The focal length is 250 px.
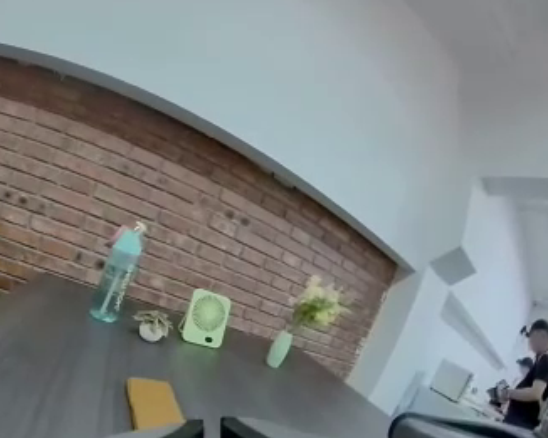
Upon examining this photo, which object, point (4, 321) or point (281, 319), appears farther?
point (281, 319)

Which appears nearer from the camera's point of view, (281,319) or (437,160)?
(281,319)

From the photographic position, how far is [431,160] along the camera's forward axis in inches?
60.66

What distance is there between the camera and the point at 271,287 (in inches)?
43.69

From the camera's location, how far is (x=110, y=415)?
224 mm

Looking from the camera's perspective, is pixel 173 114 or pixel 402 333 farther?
pixel 402 333

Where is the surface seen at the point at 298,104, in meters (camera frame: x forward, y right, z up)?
(1.029, 0.103, 0.449)

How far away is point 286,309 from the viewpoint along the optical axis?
1152 millimetres

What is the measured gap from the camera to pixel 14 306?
0.347 metres

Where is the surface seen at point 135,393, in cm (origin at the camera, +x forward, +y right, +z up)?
(28.5, -20.8, -26.1)

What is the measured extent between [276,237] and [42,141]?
0.976m

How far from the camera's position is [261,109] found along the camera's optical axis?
94.4cm

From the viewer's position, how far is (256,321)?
42.02 inches

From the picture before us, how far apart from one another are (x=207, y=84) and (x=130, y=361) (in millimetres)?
869

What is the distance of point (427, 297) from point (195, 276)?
140.1 cm

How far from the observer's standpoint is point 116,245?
0.544 m

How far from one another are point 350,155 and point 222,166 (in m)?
0.558
